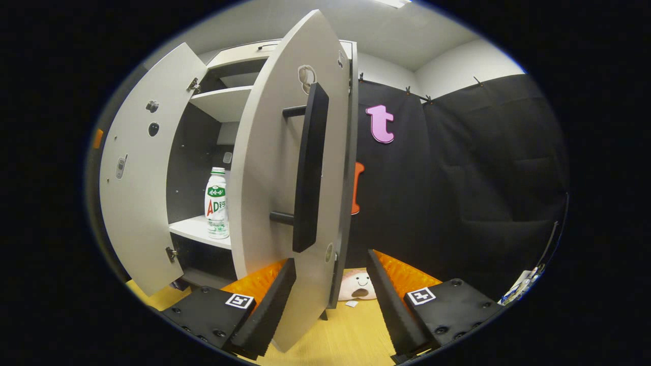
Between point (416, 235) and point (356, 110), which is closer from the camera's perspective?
point (356, 110)

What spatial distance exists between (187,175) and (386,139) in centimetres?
104.1

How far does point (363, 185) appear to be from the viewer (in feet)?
2.93

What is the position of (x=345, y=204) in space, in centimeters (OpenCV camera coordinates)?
(4.4, 4.6, 37.1)

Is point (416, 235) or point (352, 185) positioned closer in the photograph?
point (352, 185)

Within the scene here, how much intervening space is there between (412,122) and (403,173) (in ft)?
1.47

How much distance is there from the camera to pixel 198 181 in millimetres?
500

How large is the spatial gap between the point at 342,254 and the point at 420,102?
4.467 feet

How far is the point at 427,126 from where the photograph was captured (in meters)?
1.00

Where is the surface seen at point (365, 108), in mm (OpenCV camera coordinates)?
(256, -579, 914)

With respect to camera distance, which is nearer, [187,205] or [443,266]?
[187,205]

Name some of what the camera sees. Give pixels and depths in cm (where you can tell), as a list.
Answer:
- bottle (215, 204): 34.1 cm
- wooden floor (351, 335)
- small plush toy (356, 285): 57.8 cm

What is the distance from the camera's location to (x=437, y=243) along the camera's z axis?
2.855 feet

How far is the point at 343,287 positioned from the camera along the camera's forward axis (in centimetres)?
57.6

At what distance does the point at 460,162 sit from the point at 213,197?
4.158 feet

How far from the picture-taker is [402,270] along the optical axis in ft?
0.32

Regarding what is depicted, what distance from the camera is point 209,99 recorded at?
36.6cm

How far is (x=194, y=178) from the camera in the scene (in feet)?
1.55
